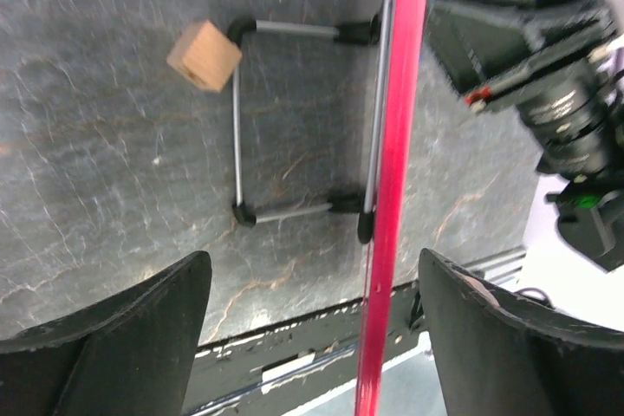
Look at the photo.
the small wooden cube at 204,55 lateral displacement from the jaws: Left by 66 mm.
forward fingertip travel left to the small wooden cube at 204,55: 137 mm.
